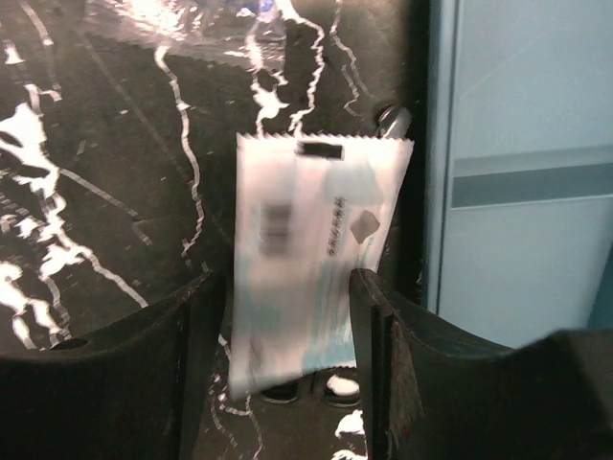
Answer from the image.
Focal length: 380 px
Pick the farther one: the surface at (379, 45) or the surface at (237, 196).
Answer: the surface at (237, 196)
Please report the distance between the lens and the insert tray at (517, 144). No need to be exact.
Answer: approximately 5 inches
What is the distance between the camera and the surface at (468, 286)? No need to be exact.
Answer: approximately 6 inches
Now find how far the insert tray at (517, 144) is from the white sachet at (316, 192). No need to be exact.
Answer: approximately 3 inches
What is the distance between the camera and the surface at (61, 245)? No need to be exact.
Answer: approximately 6 inches
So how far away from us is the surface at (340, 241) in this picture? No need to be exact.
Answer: approximately 5 inches
